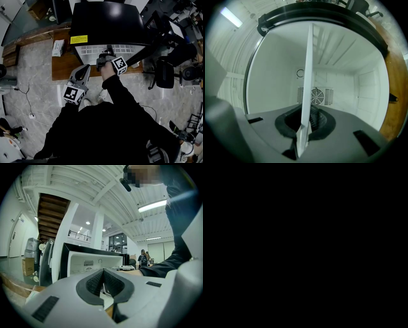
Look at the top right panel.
Along the viewing direction, how far away is the shelf at pixel x=308, y=79 (metres)?
Answer: 0.078
Is point x=293, y=65 further away from the camera than point x=341, y=40? True or false?
Answer: True
Depth reading at point x=293, y=66 (metres)?
Answer: 0.253
